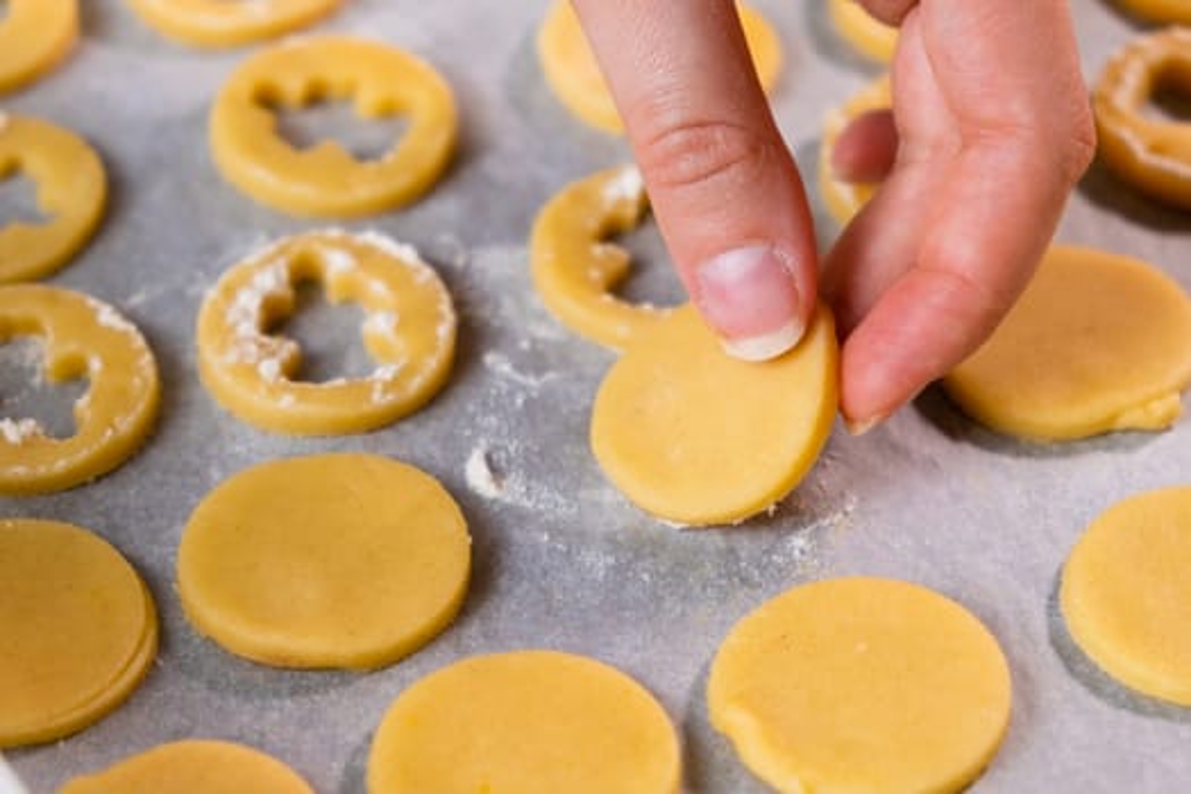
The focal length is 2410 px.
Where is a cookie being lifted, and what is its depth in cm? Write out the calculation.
Pixel: (713, 420)
Edges: (593, 450), (838, 391)
Span in the image = sqrt((838 - 593)**2 + (450 - 391)**2) = 252 px
Actual span ~ 3.7 cm
Distance = focal length * actual span / span in the image = 2410 * 3.7 / 252 = 35.4 cm
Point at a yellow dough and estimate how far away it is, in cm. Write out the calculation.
Pixel: (325, 561)
Edges: (178, 572), (470, 552)
Span in the image = sqrt((470 - 178)**2 + (572 - 552)**2) = 293 px
Actual span ~ 4.3 cm
Distance = focal length * actual span / span in the image = 2410 * 4.3 / 293 = 35.4 cm
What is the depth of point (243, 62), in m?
0.444
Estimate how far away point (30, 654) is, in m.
0.335
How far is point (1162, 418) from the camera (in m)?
0.370
